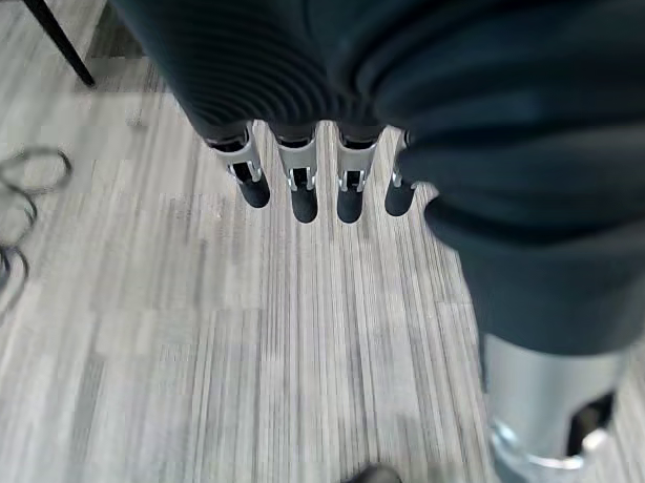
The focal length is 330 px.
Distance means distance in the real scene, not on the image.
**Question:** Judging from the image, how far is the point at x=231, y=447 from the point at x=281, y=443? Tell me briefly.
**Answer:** About 70 millimeters, straight-line.

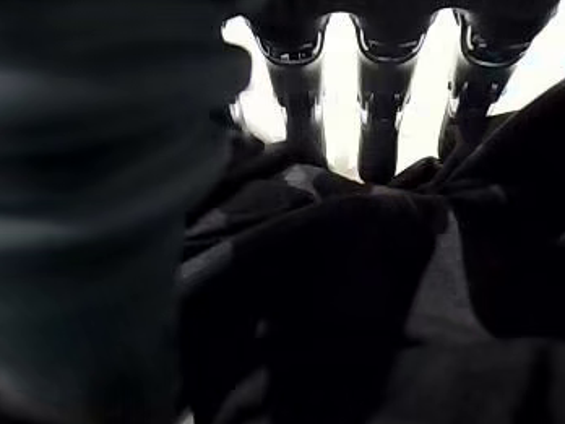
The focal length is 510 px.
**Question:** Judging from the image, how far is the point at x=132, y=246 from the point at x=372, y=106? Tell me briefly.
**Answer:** About 85 millimeters, straight-line.

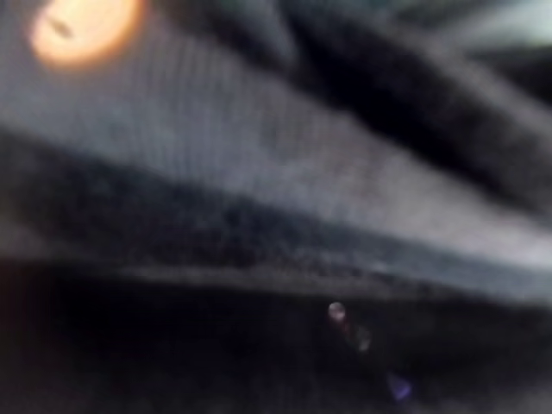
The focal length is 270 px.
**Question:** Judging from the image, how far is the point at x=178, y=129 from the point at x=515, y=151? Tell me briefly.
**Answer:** About 90 millimeters, straight-line.

